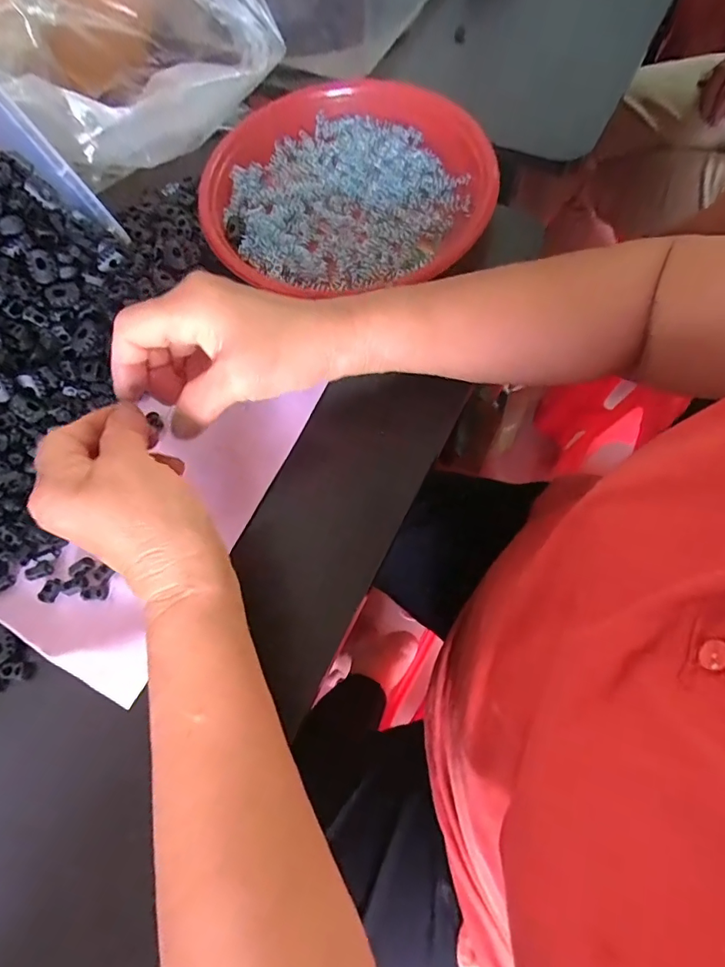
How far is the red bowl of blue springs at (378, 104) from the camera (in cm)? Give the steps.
Edge pixels: (198, 189), (498, 189)
Real span ≈ 25.2 cm
Apparent span = 498 - 198 = 300 px
Focal length ≈ 480 px
Distance from the camera = focal length × real span / apparent span = 480 × 25.2 / 300 = 40.3 cm
